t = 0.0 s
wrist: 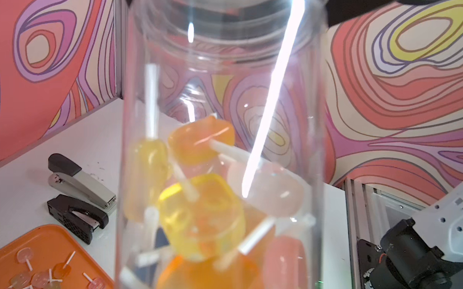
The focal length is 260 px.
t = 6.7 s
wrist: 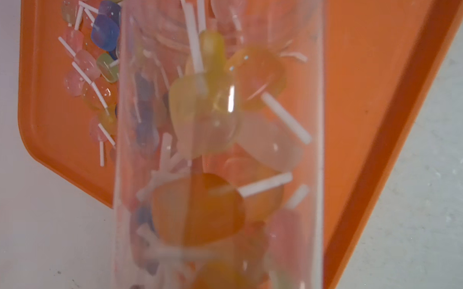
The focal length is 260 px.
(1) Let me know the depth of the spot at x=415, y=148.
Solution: Close to 5.5 in.
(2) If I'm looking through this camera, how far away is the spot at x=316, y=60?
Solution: It's roughly 5.8 in from the lens.
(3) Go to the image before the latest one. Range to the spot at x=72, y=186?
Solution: Its depth is about 18.0 in.
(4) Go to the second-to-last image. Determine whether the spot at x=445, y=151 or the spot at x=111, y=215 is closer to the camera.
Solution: The spot at x=111, y=215 is the nearer one.
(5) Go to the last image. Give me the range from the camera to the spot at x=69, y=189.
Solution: The spot at x=69, y=189 sits about 9.5 in away.
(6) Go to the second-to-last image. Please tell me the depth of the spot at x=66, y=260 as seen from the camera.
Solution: Estimated at 14.2 in.
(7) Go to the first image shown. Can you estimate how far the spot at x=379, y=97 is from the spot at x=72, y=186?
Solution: They're about 27.4 in apart.
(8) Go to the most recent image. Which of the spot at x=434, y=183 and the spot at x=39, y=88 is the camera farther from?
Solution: That's the spot at x=39, y=88.
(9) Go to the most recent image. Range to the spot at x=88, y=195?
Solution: 9.1 in from the camera.
